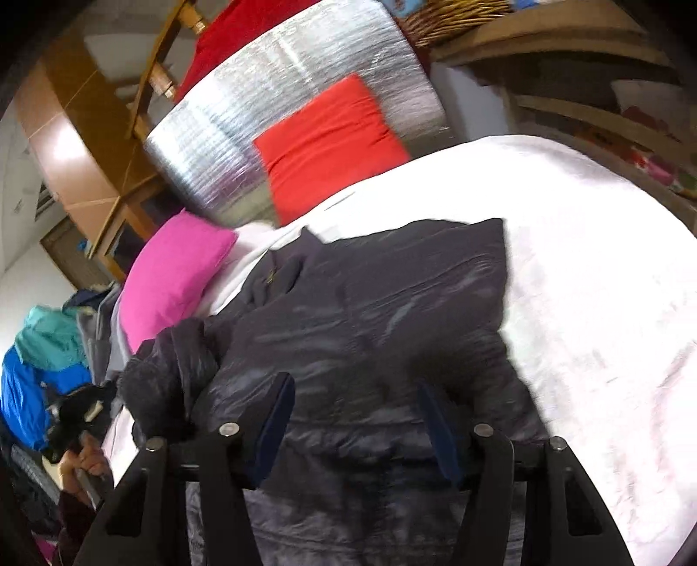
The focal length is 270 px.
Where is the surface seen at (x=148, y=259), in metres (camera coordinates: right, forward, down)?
(-0.531, 0.533, -0.121)

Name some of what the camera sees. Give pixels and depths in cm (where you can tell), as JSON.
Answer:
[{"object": "white bed sheet", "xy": [610, 304]}, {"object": "pink pillow", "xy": [174, 274], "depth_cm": 48.8}, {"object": "dark grey puffer jacket", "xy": [370, 304], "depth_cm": 22.7}, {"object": "silver mat", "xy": [261, 109], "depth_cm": 67.9}, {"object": "folded red cloth", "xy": [330, 144], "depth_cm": 66.3}]

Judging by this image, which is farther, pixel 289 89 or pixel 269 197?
pixel 269 197

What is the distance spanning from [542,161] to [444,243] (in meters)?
0.300

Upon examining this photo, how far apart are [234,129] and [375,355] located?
94.9cm

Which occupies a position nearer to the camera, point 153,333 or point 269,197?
point 153,333

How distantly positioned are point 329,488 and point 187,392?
22.0 centimetres

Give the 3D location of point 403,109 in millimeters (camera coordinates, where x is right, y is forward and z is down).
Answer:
(162, 689, -639)

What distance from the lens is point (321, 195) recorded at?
0.667 m

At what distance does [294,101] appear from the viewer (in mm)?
674

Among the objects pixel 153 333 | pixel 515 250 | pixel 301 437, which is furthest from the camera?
pixel 153 333

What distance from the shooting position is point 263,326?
0.279 m

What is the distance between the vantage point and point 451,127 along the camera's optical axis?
760 mm

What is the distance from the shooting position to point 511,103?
57.3cm

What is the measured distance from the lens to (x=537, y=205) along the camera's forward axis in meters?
0.253

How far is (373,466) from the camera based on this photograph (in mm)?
137

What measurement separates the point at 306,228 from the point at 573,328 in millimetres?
406

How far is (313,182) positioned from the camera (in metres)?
0.677
